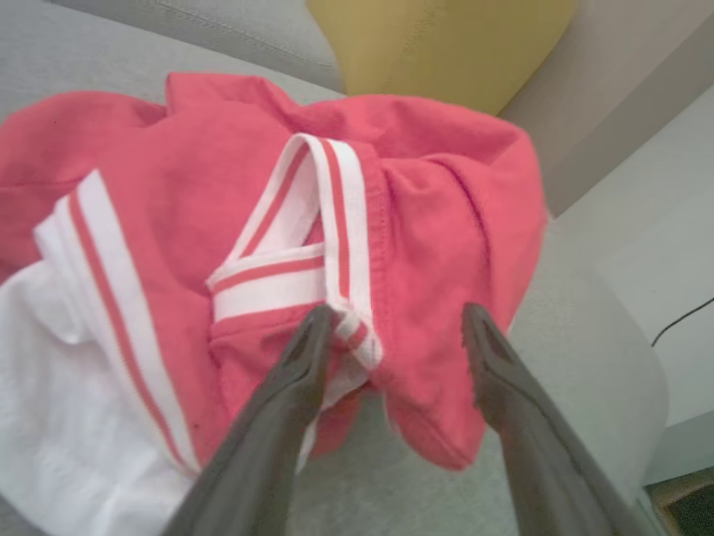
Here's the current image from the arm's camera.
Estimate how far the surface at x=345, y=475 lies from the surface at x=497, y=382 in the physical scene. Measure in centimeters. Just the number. 10.5
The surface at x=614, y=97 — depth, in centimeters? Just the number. 59.2
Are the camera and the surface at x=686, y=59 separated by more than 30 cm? Yes.
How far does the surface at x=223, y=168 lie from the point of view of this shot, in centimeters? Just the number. 14.2
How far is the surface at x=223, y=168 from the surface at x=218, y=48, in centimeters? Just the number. 41.1
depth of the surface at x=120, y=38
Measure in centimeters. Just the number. 26.7
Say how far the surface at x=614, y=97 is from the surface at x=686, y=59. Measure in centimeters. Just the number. 15.3
